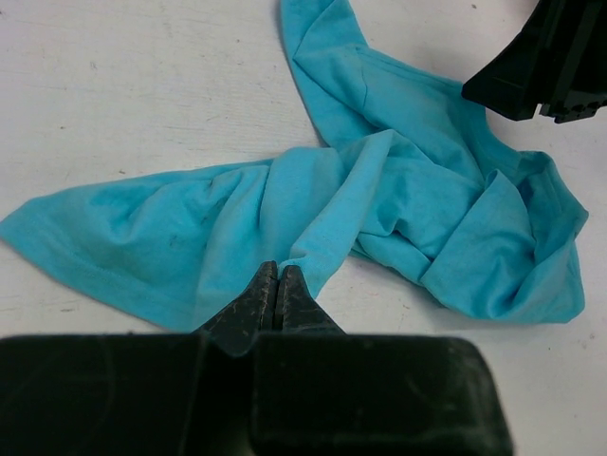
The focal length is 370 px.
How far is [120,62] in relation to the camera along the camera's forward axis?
0.883ft

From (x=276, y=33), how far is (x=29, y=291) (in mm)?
271

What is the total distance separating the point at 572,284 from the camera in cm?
32.5

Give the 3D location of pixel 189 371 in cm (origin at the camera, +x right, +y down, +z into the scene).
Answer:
(-1.1, 1.4, 3.7)

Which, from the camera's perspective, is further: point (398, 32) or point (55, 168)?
point (398, 32)

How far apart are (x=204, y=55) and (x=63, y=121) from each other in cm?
11.6

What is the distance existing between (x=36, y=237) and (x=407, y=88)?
1.006ft

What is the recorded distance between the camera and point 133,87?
0.268 m

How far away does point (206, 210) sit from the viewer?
248 mm

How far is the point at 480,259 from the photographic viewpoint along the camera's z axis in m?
0.300

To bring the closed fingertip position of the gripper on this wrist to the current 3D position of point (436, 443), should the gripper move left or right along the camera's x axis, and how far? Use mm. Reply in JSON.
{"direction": "right", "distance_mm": 16}

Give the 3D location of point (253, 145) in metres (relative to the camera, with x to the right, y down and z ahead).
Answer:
(-0.033, -0.067, 0.290)

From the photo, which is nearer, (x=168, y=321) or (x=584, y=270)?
(x=168, y=321)

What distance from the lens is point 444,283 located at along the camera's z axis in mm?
292

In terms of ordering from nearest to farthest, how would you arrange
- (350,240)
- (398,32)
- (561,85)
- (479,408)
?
(479,408), (350,240), (561,85), (398,32)

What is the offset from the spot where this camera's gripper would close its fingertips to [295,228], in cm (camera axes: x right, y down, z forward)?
(0.5, -1.9, 9.5)

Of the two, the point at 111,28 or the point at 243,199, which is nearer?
the point at 243,199

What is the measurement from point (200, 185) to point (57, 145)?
9.7 cm

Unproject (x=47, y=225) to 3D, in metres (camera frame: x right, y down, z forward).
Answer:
(-0.150, -0.004, 0.223)

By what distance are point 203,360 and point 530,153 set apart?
412 mm

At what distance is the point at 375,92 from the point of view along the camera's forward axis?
31.2 cm

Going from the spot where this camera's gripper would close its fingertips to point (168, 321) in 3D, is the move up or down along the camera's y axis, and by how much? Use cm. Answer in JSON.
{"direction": "down", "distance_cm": 4.1}

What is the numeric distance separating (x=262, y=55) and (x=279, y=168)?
11.7cm

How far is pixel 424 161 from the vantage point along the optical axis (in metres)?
0.298

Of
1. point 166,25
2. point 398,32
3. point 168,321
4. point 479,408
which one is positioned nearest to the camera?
point 479,408

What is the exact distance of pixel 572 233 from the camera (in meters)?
0.302

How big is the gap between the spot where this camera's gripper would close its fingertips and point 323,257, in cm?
4.9
